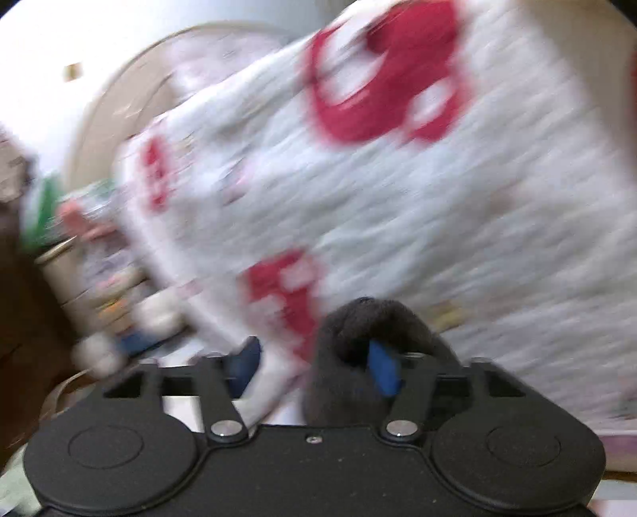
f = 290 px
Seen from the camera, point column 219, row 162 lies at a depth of 39.4 centimetres.
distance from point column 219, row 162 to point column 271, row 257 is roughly 16.1 centimetres
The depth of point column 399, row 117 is 23.0 centimetres.
